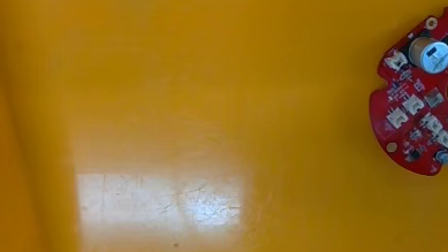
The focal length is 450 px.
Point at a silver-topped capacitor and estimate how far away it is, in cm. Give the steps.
Position in the image: (425, 53)
Endpoints: (425, 72), (433, 39)
Span in pixels = sqrt((433 - 425)**2 + (72 - 39)**2) = 34 px
Real span ~ 1.6 cm
Distance = focal length * real span / span in pixels = 450 * 1.6 / 34 = 21.2 cm
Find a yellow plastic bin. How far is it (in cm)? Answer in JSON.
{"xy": [196, 7], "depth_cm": 23.0}
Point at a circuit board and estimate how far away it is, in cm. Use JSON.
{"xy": [415, 120], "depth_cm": 24.2}
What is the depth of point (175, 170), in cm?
26.8
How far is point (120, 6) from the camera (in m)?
0.229
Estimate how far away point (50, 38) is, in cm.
23.5
